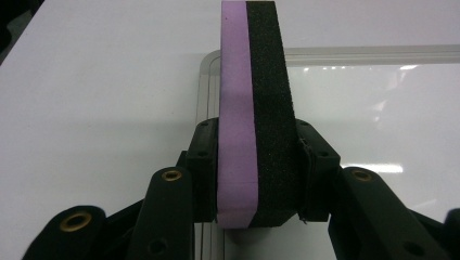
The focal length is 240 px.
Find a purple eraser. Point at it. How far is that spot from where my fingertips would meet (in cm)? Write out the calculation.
Where the fingertips would meet: pixel (250, 145), depth: about 11.4 cm
Purple eraser: pixel (237, 167), depth: about 7.4 cm
Ahead = object depth - fingertip depth = 7.4 - 11.4 = -4.0 cm
Right of the fingertips: about -0.7 cm
Down from the fingertips: about 0.4 cm
Distance = sqrt(ahead^2 + right^2 + down^2) = sqrt((-4.0)^2 + (-0.7)^2 + 0.4^2) = 4.1 cm
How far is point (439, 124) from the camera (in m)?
0.141
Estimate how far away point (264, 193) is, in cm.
7.2
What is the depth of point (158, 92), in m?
0.169
